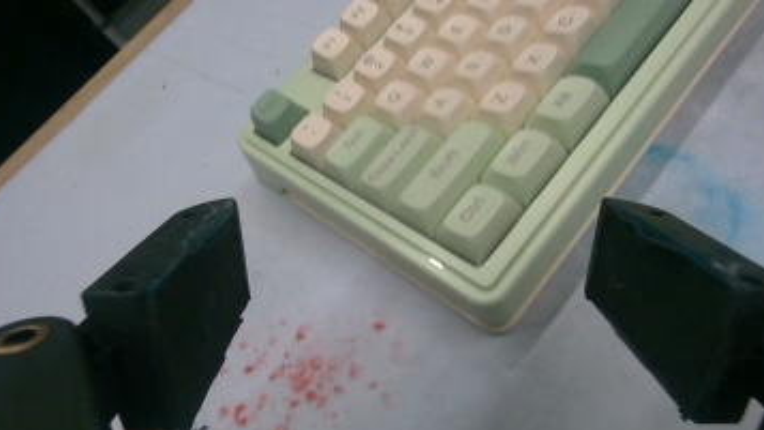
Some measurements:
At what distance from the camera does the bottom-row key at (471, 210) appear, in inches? 5.4 in.
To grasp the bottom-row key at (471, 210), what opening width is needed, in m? 0.017 m.
